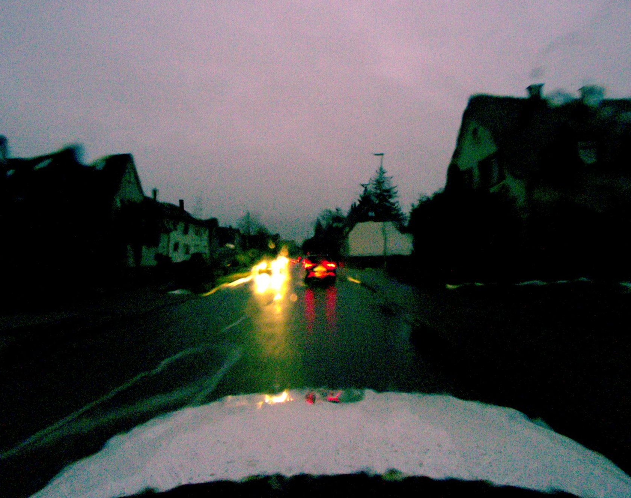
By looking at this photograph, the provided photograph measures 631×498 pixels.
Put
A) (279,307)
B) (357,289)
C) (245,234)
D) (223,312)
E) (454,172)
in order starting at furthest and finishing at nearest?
(245,234) > (357,289) > (454,172) > (279,307) > (223,312)

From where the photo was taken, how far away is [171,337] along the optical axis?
7.60m

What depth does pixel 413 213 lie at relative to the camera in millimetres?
16391

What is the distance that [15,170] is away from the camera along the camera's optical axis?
2737 centimetres

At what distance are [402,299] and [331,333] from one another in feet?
18.3

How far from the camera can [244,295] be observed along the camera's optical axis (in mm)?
15468

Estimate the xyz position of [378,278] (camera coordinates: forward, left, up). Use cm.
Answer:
(2184, -382, -175)

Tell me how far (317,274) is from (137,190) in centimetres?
1878

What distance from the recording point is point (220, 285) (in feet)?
69.7

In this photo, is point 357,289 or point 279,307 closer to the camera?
point 279,307

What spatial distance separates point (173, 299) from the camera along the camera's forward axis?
15.5 meters

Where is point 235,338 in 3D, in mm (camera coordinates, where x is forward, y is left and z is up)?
(7070, 1524, -1711)

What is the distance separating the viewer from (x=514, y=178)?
17.3 metres

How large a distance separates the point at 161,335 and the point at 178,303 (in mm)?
6738

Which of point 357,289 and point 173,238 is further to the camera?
point 357,289

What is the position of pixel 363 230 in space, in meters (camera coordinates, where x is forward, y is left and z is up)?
(61.88, -8.22, 3.03)

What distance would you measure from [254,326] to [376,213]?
56.6 m

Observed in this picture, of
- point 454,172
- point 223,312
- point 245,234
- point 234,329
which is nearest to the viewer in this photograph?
point 234,329

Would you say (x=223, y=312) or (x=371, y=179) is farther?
(x=371, y=179)

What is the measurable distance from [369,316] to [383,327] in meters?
1.38

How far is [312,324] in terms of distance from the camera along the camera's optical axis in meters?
8.17

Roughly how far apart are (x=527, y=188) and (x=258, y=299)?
515 inches

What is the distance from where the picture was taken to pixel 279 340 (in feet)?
22.8
